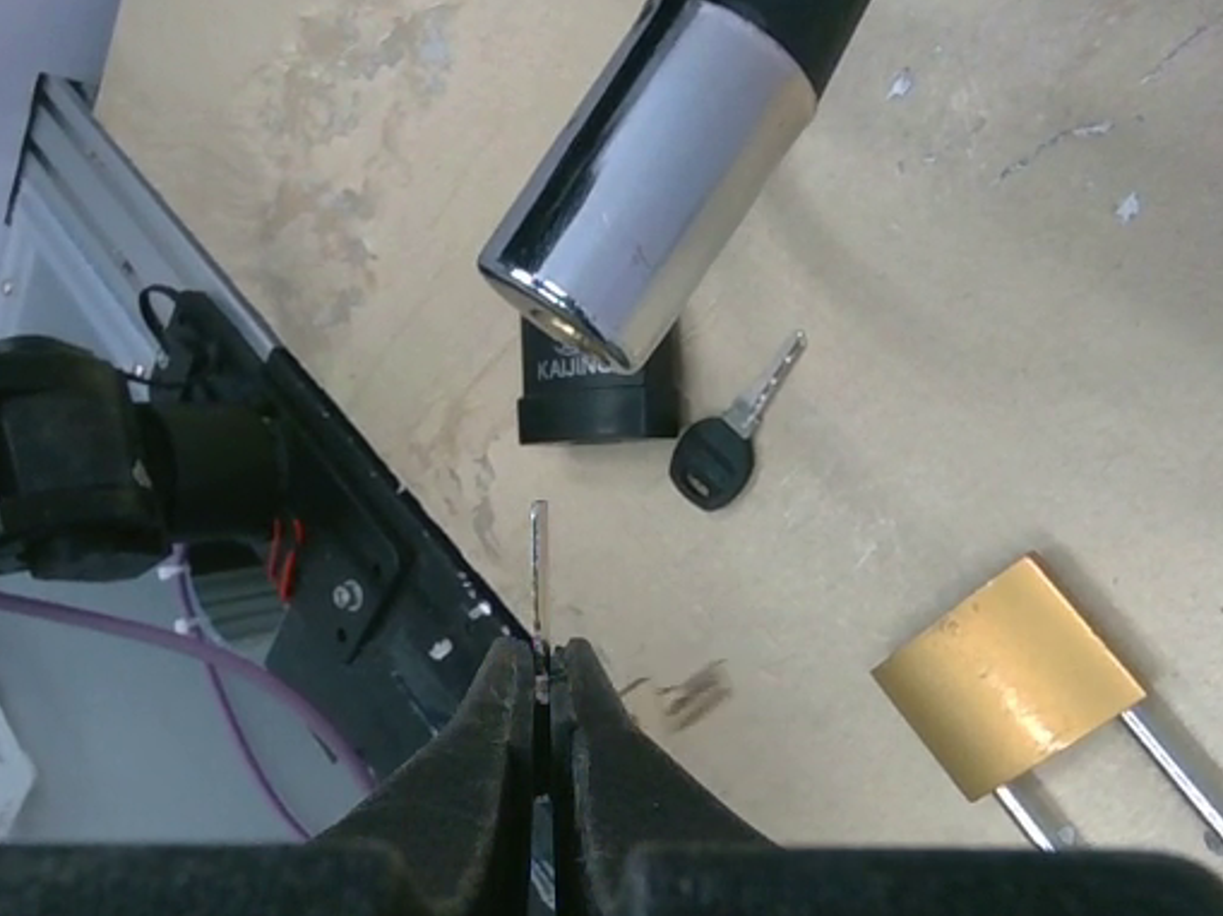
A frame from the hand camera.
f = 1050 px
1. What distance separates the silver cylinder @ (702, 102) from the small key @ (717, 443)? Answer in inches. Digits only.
8.6
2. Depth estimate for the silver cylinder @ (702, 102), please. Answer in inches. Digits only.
4.7
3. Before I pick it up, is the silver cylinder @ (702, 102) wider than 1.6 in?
No.
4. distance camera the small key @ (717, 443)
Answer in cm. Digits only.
33.4
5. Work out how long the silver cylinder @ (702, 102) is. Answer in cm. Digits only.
4.1
